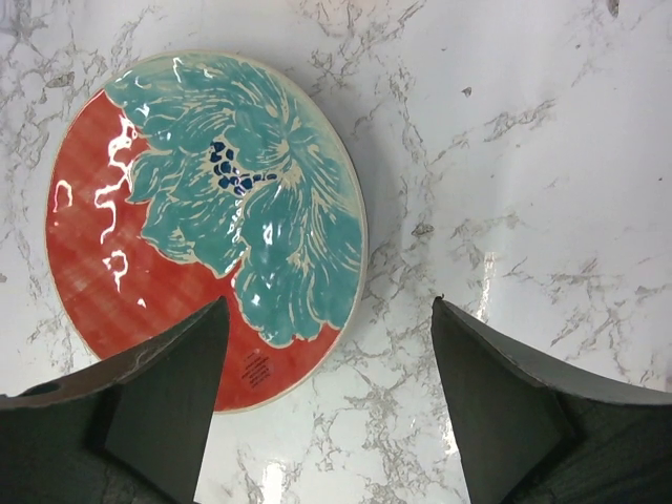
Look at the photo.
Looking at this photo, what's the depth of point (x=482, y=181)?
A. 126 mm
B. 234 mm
B. 234 mm
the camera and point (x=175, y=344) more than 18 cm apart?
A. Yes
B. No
B. No
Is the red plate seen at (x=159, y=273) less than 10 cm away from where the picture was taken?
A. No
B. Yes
A. No
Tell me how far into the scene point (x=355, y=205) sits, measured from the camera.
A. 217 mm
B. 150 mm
A. 217 mm
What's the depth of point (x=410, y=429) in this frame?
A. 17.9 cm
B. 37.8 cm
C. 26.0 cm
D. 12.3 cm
C. 26.0 cm
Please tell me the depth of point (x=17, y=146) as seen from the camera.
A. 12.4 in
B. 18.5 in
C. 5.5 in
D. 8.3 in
A. 12.4 in
